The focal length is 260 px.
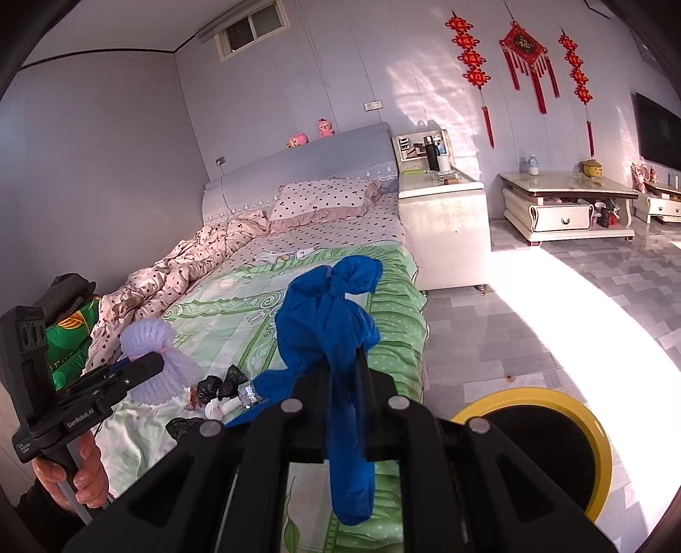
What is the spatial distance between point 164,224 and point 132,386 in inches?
97.77

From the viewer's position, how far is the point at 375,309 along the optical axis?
0.608 meters

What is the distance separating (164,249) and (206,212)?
26.28 inches

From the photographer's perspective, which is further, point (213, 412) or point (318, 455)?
point (213, 412)

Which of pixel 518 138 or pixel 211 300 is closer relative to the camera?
pixel 211 300

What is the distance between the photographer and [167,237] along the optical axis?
204.7 cm

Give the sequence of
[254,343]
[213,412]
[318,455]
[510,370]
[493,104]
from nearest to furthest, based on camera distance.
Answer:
[318,455], [213,412], [254,343], [510,370], [493,104]

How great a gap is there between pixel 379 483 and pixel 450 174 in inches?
58.41

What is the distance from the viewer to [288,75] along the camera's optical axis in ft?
6.034

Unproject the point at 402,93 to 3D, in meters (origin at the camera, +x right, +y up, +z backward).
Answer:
(0.546, 1.718, -1.761)

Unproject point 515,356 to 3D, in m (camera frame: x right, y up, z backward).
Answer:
(0.754, -0.284, -0.917)

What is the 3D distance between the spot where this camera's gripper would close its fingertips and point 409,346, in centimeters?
41.8

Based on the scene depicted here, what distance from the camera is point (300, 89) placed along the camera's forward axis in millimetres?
1917

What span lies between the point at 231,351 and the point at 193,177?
2.563m

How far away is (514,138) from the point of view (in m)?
1.686

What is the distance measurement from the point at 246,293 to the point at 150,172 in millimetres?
2007

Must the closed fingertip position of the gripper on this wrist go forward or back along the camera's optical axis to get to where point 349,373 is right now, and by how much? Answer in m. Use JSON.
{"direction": "back", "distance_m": 0.021}

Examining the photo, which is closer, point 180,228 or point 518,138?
point 518,138

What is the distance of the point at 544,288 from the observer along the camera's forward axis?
1186 mm

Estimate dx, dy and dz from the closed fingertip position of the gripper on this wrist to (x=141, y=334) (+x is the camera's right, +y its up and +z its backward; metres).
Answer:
(-0.170, -0.001, -0.043)

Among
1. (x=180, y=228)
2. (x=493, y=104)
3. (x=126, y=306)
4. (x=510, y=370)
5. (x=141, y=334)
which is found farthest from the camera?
(x=180, y=228)

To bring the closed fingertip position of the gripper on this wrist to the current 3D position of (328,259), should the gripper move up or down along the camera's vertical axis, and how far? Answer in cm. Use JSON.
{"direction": "up", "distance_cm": 15.0}

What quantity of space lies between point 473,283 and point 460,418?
1.219 metres

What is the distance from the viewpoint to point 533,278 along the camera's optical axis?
4.211ft

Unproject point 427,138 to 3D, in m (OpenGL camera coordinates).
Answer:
(0.643, 1.121, -1.618)

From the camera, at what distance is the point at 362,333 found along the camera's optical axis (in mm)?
118

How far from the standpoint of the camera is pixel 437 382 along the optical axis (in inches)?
37.73
